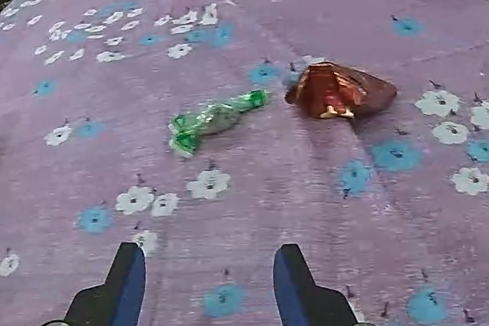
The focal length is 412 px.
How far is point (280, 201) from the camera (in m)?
0.219
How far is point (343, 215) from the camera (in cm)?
19.9
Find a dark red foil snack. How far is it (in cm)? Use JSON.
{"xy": [337, 91], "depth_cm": 22.9}
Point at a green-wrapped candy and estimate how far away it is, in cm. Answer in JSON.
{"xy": [216, 119], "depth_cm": 26.3}
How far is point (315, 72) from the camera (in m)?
0.231
